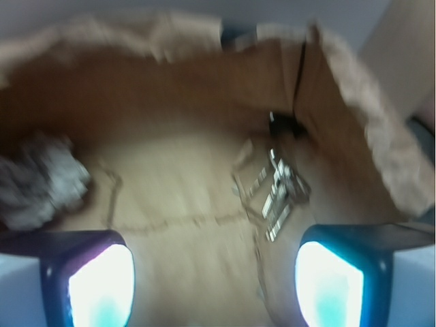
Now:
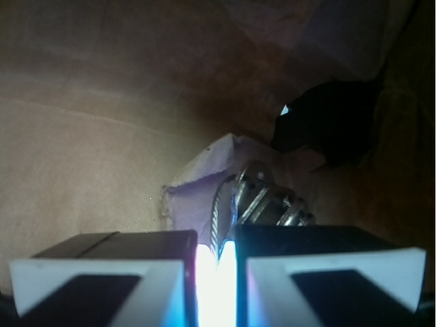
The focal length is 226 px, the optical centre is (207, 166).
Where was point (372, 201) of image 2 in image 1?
[317, 147]
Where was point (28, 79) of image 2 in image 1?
[158, 143]
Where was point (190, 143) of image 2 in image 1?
[233, 146]
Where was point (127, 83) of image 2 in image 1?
[197, 129]
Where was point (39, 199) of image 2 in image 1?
[190, 186]
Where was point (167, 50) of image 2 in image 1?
[211, 109]
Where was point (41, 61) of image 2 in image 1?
[160, 133]
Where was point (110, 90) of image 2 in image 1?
[192, 135]
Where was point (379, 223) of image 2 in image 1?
[323, 155]
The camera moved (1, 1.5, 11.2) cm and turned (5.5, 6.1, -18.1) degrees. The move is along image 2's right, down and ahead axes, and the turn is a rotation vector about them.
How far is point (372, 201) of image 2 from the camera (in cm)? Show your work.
In image 1: (317, 147)
Lens distortion: too large to triangulate
Depth by eye ≈ 7.4 cm
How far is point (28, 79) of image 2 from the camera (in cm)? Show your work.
In image 1: (158, 143)
Lens distortion: too large to triangulate
Depth by eye ≈ 7.7 cm
